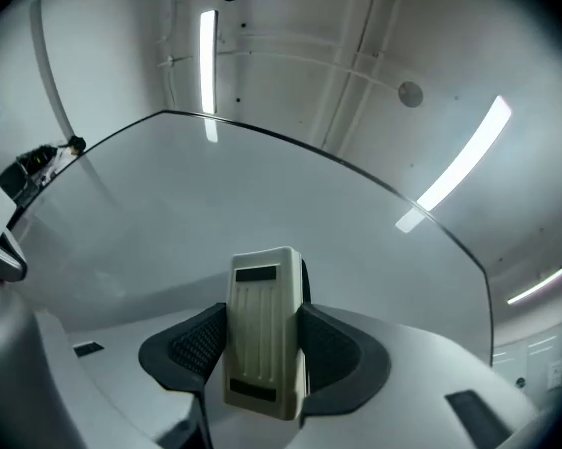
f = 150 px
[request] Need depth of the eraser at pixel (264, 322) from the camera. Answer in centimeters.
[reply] 8.4 centimeters
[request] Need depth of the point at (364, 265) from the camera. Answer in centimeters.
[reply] 16.5 centimeters
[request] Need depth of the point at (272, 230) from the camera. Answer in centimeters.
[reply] 16.8 centimeters
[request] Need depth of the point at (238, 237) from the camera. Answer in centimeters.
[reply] 15.5 centimeters
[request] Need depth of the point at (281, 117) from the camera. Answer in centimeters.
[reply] 173.4 centimeters
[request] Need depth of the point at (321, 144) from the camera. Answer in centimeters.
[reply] 177.4 centimeters
